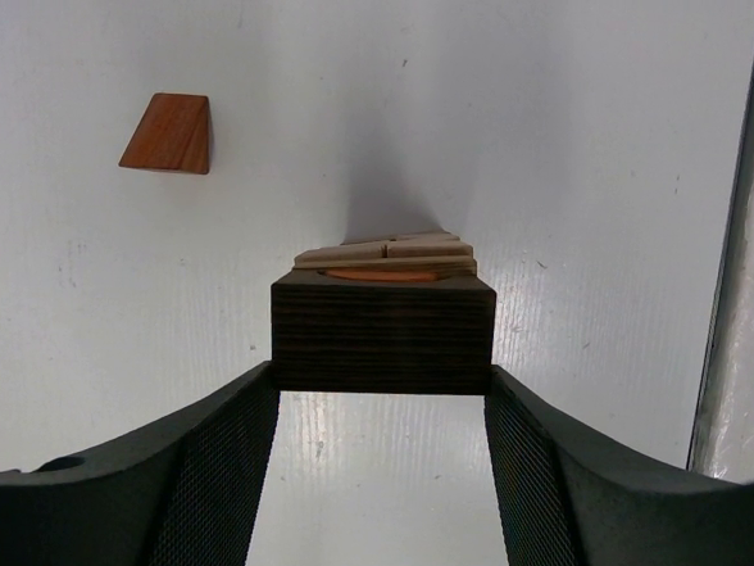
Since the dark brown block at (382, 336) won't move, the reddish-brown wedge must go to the right in the image to meet it.
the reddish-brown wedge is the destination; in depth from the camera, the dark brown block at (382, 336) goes farther
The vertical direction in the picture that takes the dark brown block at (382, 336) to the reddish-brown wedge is up.
